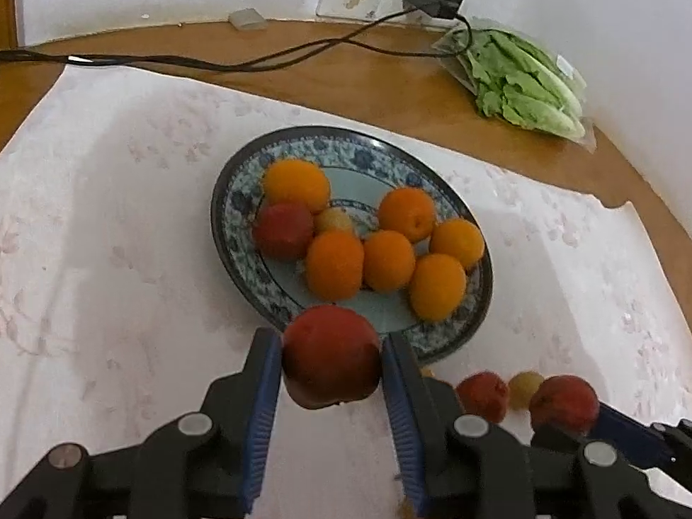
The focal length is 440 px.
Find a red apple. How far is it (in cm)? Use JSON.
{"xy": [331, 355], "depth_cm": 11.9}
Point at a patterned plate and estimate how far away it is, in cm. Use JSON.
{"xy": [239, 257], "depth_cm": 21.9}
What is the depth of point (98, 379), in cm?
16.7
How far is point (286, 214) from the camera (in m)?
0.223
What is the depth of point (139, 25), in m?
0.366
